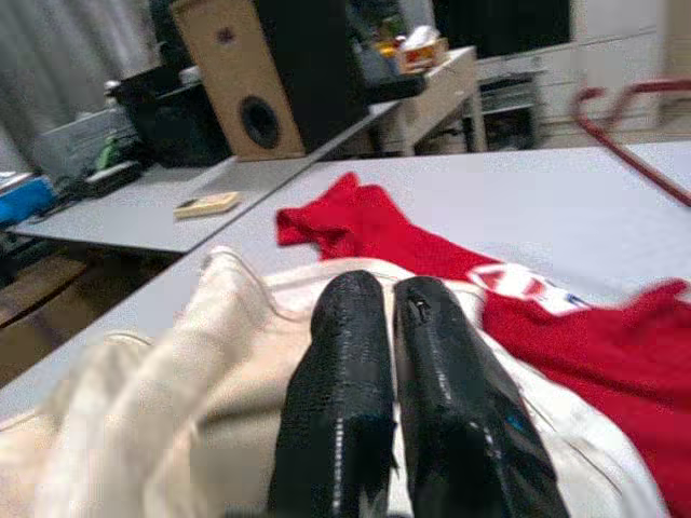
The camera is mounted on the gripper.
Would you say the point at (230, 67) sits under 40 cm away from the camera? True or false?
False
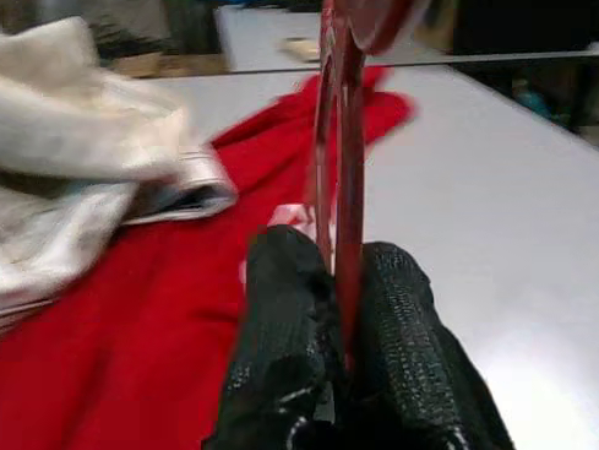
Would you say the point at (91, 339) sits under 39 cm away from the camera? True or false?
True
